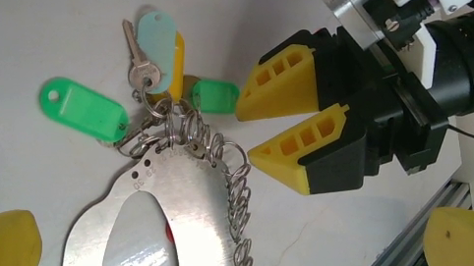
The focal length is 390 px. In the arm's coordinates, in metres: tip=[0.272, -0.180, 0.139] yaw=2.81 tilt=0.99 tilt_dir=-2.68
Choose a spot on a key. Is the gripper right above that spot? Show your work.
Key: pixel (144, 70)
Going straight down, the gripper lands at: (35, 195)
Gap right in the picture ≈ 0.051 m
Gap up in the picture ≈ 0.066 m
Picture right, in the arm's axes = (cos(yaw), sin(yaw)) = (cos(2.81), sin(2.81)) = (-0.946, 0.326)
Picture up, in the arm's axes = (-sin(yaw), cos(yaw)) = (-0.326, -0.946)
Move = gap right * picture right + gap up * picture up = 0.051 * (-0.946, 0.326) + 0.066 * (-0.326, -0.946) = (-0.070, -0.046) m
Target = tip + move = (0.272, -0.180) + (-0.070, -0.046) = (0.202, -0.226) m
Length of the move = sqrt((-0.070)^2 + (-0.046)^2) = 0.084 m
Lined up (within 0.02 m)? 0.084 >= 0.02, so no
